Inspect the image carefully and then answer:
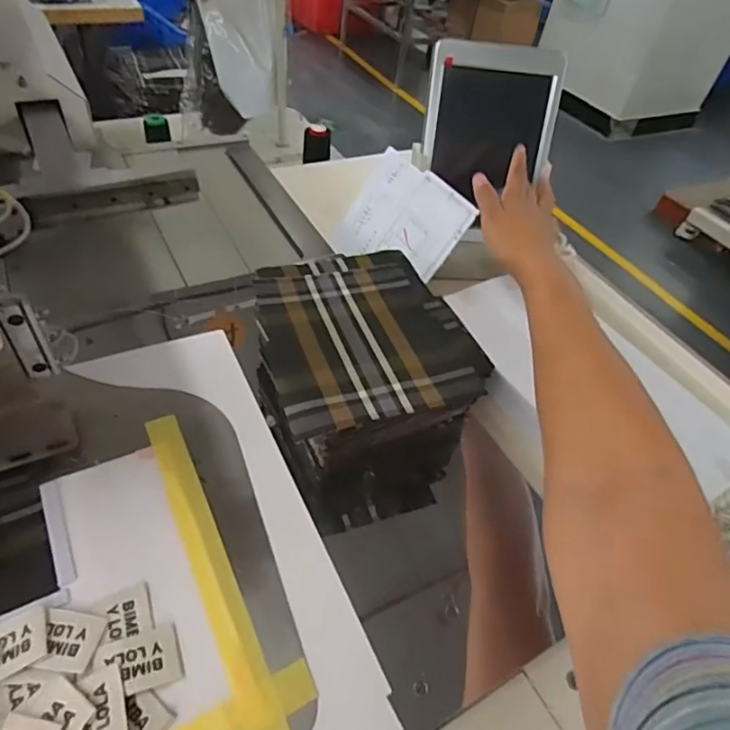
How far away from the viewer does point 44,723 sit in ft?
0.971

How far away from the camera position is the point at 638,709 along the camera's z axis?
21.3 cm

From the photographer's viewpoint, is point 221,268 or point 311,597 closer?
point 311,597

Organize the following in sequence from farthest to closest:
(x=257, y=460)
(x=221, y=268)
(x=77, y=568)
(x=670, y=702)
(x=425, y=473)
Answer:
(x=221, y=268) → (x=425, y=473) → (x=257, y=460) → (x=77, y=568) → (x=670, y=702)

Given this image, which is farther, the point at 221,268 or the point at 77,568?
the point at 221,268

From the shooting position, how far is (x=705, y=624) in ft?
0.786

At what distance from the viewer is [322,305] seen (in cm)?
45.2

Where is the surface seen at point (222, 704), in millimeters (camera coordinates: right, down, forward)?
(-87, 206, 321)

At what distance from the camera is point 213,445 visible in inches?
17.37

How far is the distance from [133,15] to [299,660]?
196.8 cm

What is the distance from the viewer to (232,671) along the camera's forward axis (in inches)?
13.12

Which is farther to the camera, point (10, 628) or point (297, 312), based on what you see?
point (297, 312)

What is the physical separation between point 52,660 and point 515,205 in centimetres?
51.9

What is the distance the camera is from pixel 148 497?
40.0 centimetres

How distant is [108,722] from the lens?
0.298 metres

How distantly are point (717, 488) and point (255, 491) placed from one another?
15.15 inches

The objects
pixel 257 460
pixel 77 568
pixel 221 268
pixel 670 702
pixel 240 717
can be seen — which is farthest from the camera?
pixel 221 268

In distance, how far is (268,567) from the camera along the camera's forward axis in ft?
1.246

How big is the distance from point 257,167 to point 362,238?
270mm

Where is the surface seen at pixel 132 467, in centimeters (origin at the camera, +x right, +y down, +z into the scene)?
(-18.3, 8.0, 41.6)

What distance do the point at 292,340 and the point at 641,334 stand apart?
1.435ft

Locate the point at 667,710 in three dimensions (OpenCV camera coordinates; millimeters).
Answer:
(117, 134, 205)

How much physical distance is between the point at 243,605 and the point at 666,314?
2.225m
